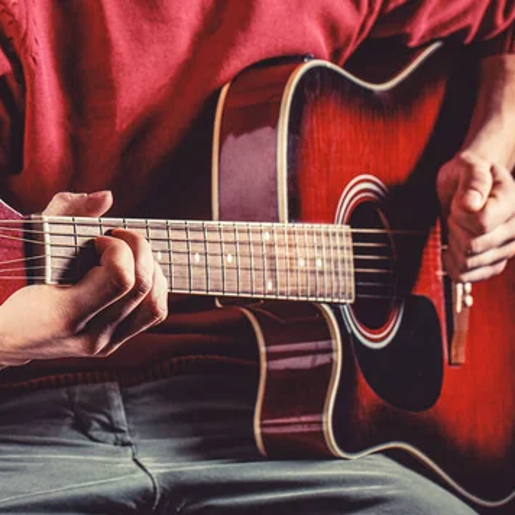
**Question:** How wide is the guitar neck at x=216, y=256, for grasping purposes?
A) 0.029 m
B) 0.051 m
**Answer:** B

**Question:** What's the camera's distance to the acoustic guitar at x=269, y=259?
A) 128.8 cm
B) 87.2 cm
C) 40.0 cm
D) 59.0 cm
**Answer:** B

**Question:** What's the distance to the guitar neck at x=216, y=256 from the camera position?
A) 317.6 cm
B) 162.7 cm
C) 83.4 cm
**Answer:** C

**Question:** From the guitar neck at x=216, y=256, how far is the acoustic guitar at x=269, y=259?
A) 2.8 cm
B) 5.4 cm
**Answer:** B

